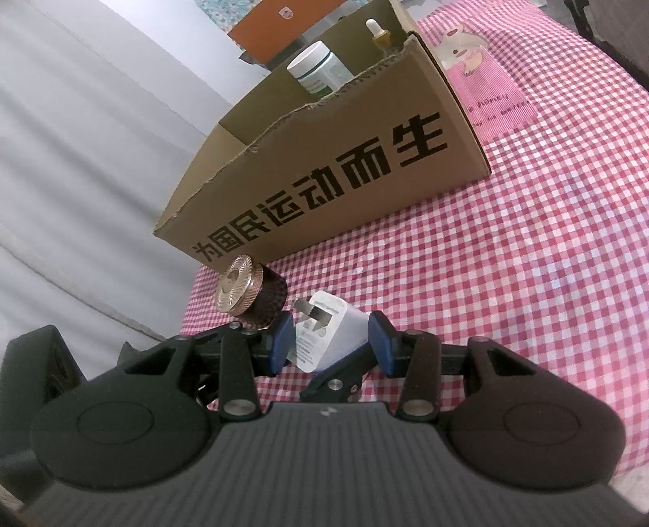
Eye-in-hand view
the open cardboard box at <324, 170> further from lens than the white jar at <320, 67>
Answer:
Nope
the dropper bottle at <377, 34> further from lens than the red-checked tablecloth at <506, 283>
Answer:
Yep
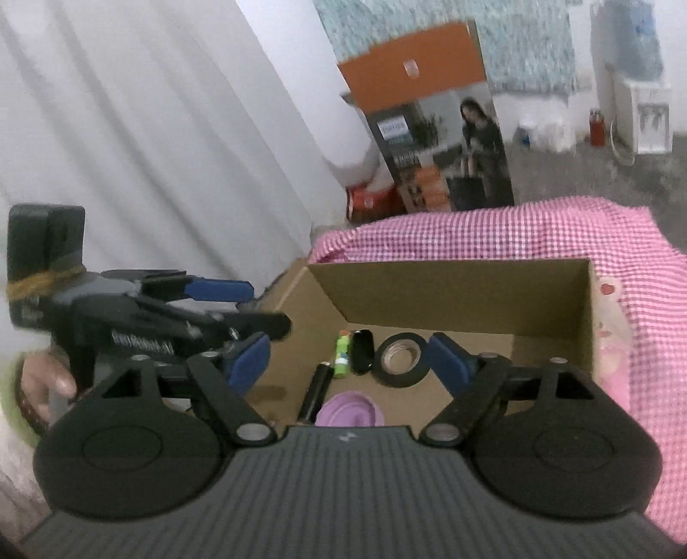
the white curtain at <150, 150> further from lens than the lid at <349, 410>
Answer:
Yep
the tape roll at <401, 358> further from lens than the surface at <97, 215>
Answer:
Nope
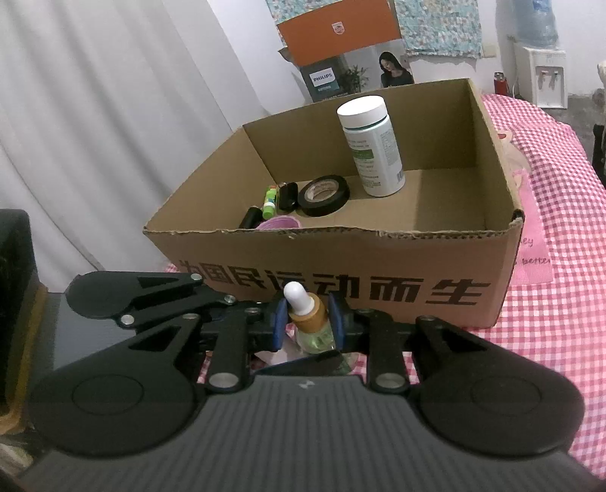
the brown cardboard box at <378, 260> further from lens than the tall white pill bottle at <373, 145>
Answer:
Nope
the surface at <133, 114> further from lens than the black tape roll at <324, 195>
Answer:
Yep
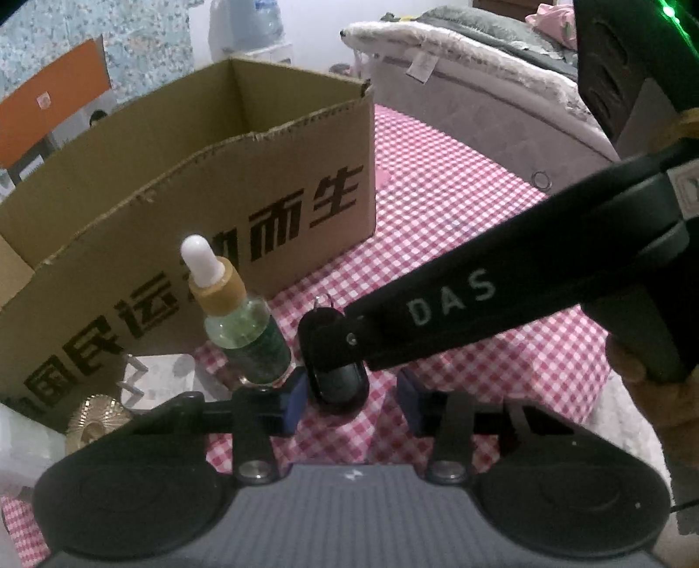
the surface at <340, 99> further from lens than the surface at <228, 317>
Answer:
Yep
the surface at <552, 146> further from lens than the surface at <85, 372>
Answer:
Yep
